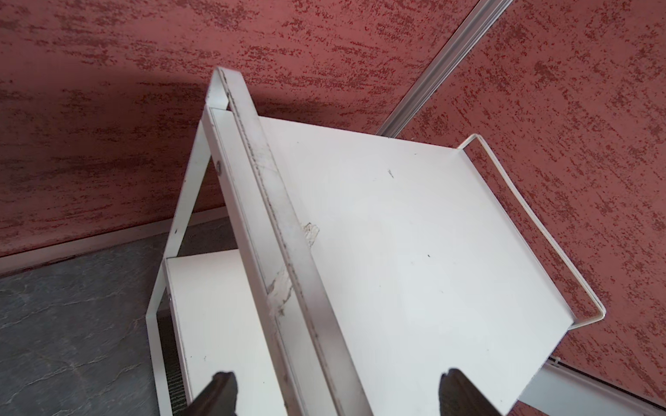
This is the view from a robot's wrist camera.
The point at <342, 398> vs the point at <660, 121>, which is nearer the lens? Answer in a sentence. Answer: Checking the point at <342, 398> against the point at <660, 121>, the one with less depth is the point at <342, 398>.
Which one's further back, the point at <168, 19> or the point at <162, 137>? Answer in a sentence. Answer: Comparing the point at <168, 19> with the point at <162, 137>, the object at greater depth is the point at <162, 137>.
For the point at <481, 50> and the point at <533, 270>, whose distance to the camera is larger? Answer in a sentence. Answer: Of the pair the point at <481, 50> and the point at <533, 270>, the one farther out is the point at <481, 50>.
The point at <593, 186> — depth (inches)? Answer in a sentence. Answer: From the viewpoint of this photo, the point at <593, 186> is 18.6 inches away.
